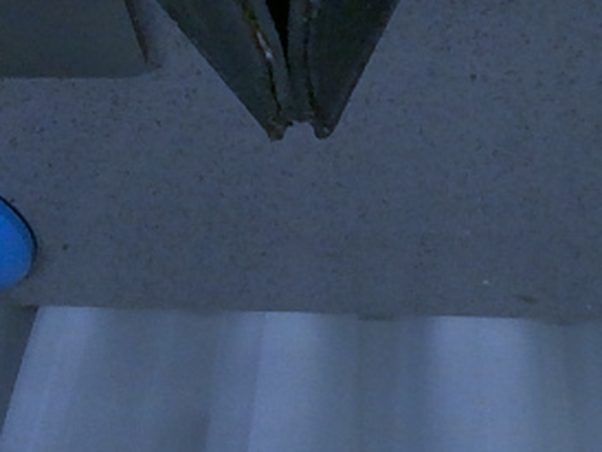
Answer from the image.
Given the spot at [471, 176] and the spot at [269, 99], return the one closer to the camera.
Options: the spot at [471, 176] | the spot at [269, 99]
the spot at [269, 99]
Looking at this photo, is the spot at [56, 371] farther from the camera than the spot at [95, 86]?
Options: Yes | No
Yes
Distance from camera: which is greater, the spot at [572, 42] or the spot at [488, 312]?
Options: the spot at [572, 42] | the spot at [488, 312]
the spot at [488, 312]
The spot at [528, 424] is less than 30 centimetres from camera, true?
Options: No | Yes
No
